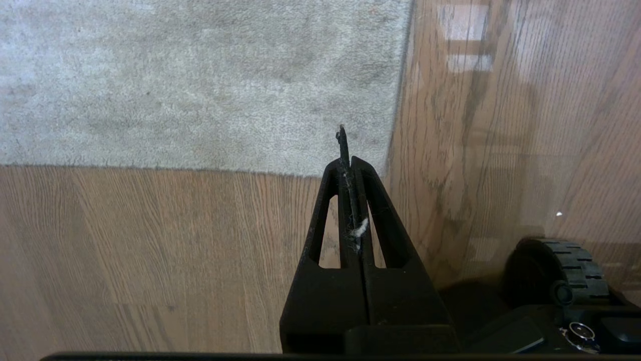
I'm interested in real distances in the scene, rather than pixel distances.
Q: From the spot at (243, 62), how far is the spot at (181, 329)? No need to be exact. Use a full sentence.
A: Going straight from the spot at (243, 62) to the spot at (181, 329) covers 52 cm.
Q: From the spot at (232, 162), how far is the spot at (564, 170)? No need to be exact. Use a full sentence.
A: Going straight from the spot at (232, 162) to the spot at (564, 170) covers 49 cm.
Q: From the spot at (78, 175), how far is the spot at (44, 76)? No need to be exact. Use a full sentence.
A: Going straight from the spot at (78, 175) to the spot at (44, 76) covers 15 cm.
